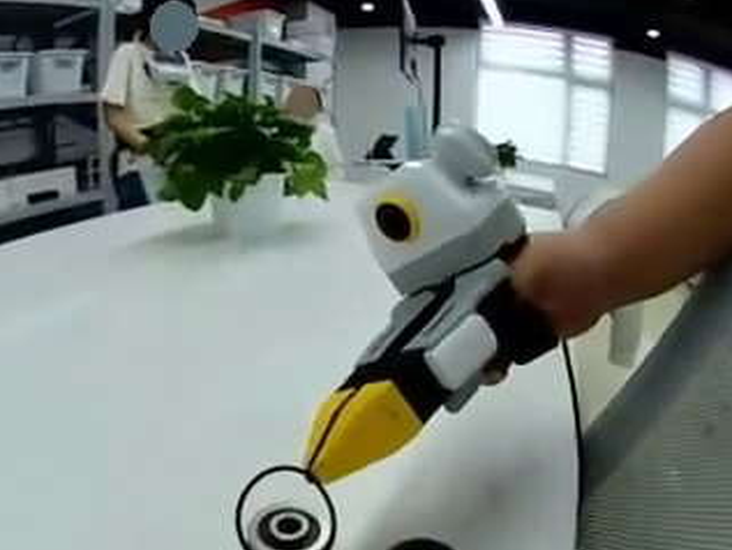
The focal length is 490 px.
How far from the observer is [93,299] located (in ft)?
1.894

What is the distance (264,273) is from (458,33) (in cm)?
549.5

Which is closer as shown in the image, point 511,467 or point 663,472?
point 663,472

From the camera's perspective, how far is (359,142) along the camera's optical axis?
5565 millimetres

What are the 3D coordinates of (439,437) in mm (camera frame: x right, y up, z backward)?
(54, -114, -333)

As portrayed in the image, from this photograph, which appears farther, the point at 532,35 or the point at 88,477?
the point at 532,35

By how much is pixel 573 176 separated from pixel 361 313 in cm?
520.1

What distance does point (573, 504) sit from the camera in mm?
267

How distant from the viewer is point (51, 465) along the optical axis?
25.9 centimetres

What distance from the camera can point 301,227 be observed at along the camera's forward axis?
1044mm

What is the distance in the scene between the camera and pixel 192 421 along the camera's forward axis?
12.96 inches

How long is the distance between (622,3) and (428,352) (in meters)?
5.377

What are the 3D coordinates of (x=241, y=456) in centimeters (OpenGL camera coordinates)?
(-8.1, -11.6, -29.5)

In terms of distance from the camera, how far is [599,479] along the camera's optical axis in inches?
11.90

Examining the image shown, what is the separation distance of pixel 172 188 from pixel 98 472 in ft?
2.312

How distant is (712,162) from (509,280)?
0.608ft

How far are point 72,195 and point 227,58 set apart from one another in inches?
79.68

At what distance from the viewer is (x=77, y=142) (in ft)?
8.410

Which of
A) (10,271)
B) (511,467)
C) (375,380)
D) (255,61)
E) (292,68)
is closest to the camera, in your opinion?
(375,380)

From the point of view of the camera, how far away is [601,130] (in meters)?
4.898

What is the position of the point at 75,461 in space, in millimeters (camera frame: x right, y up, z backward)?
(-195, -117, -268)

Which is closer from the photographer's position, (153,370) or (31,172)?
(153,370)

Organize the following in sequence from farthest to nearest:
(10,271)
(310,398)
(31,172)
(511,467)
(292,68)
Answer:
(292,68)
(31,172)
(10,271)
(310,398)
(511,467)
